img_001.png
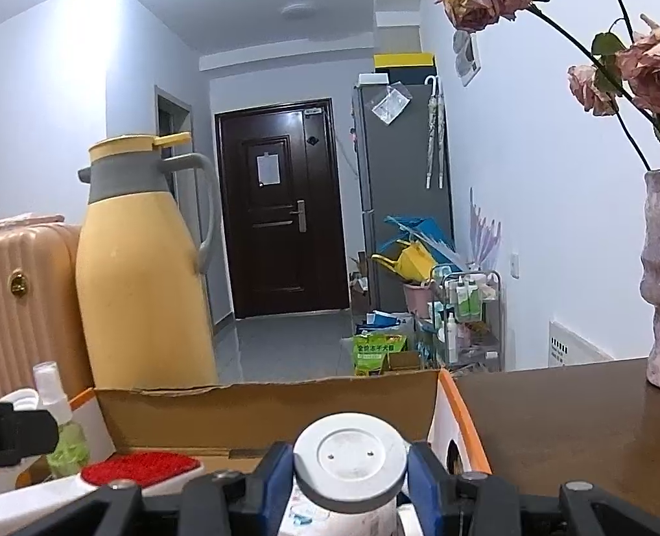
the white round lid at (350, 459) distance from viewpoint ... 0.15 meters.
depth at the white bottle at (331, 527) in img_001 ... 0.20 meters.
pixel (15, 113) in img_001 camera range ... 2.54 meters.
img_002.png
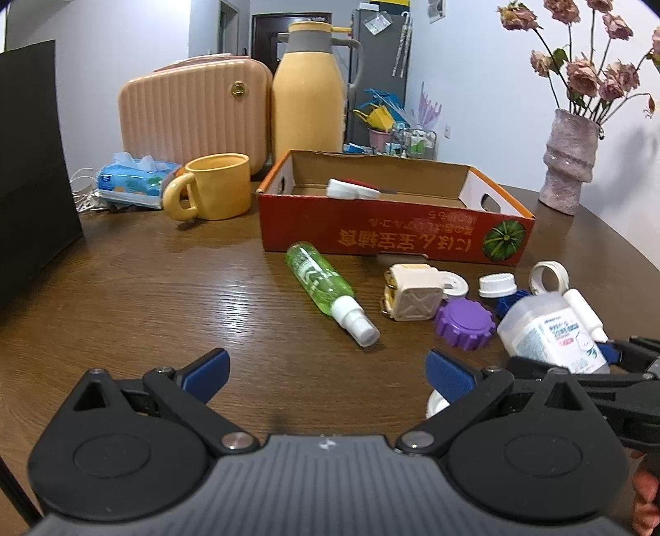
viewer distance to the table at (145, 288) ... 0.28 meters.
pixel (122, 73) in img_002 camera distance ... 1.91 meters.
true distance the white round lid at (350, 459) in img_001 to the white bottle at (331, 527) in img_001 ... 0.08 meters.
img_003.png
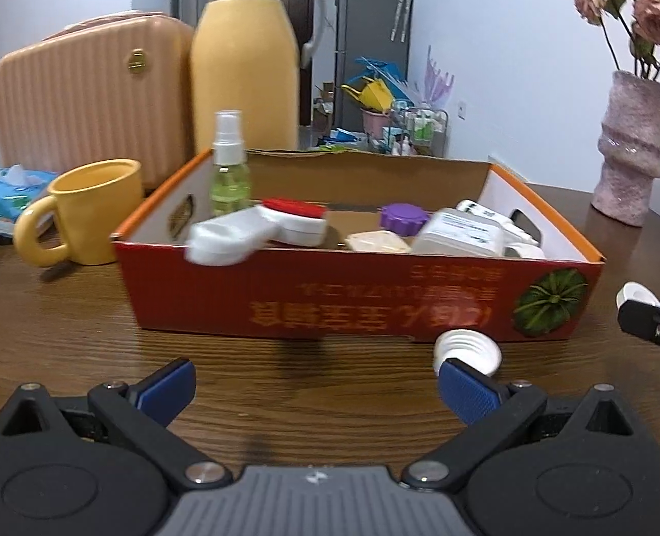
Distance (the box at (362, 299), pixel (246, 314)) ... 0.07 meters.
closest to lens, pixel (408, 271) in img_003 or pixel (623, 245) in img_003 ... Pixel (408, 271) in img_003.
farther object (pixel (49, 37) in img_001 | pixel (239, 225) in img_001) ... Pixel (239, 225) in img_001.
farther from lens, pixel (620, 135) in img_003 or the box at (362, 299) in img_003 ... Pixel (620, 135) in img_003.
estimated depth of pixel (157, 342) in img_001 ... 0.45 meters.
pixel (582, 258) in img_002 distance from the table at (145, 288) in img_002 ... 0.63 meters.
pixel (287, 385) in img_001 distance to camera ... 0.39 meters.
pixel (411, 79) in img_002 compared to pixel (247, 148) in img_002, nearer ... Pixel (247, 148) in img_002.
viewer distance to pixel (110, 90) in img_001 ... 2.60 meters.
